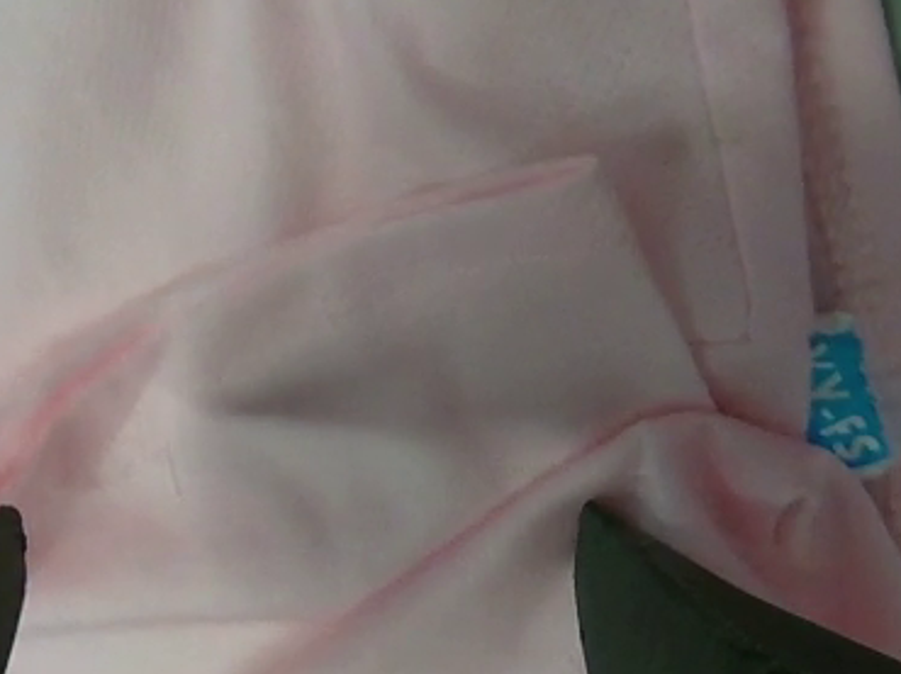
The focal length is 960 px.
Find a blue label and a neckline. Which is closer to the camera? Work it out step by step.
Blue label: pixel (846, 400), depth ≈ 12.5 cm
Neckline: pixel (383, 441), depth ≈ 14.9 cm
Comparison: 12.5 < 14.9
Answer: blue label
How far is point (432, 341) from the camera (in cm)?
14.0
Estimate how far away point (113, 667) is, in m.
0.20
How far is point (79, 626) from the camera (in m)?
0.20
